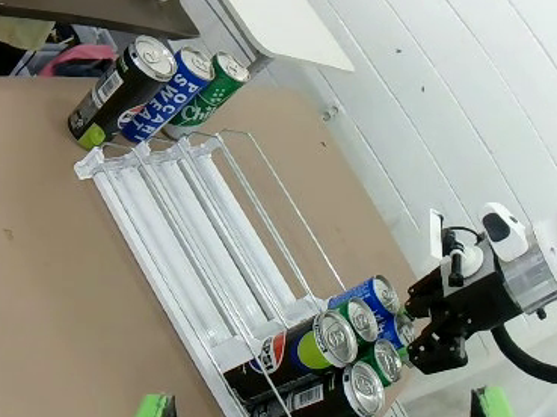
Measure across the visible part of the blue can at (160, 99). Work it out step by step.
True span: about 13.5 cm
Endpoints: (124, 136), (206, 54)
Apparent span = sqrt((206 - 124)^2 + (136 - 54)^2) = 116 px
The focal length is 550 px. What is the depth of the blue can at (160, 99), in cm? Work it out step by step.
Depth = focal length * true span / apparent span = 550 * 13.5 / 116 = 64.0 cm
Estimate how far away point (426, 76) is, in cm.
186.7
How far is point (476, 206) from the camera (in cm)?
185.9
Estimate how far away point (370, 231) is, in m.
1.04
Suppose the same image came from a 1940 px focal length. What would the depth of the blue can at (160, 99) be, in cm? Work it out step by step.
Depth = focal length * true span / apparent span = 1940 * 13.5 / 116 = 225.8 cm
